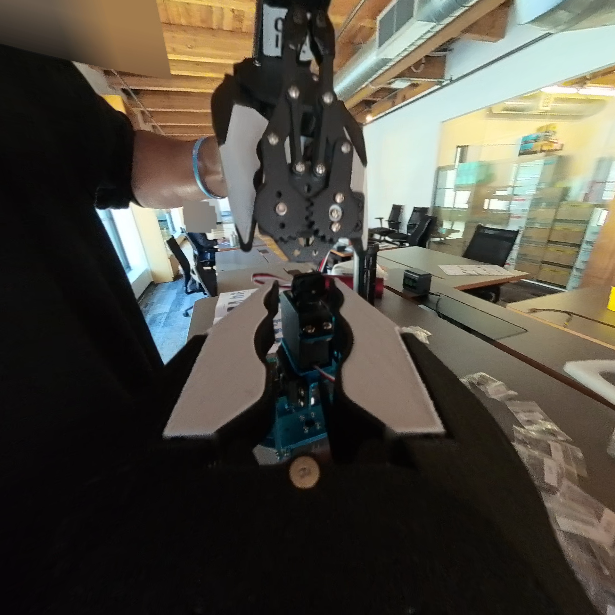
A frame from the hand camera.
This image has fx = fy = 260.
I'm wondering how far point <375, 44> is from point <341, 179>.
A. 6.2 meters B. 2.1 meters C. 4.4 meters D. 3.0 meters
C.
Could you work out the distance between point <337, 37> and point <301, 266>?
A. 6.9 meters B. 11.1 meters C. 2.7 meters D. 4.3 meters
C.
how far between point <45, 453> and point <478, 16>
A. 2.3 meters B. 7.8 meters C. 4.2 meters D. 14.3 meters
C.
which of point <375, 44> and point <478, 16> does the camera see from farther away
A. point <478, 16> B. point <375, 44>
B.
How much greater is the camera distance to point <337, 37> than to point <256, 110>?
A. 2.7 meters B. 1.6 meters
A.
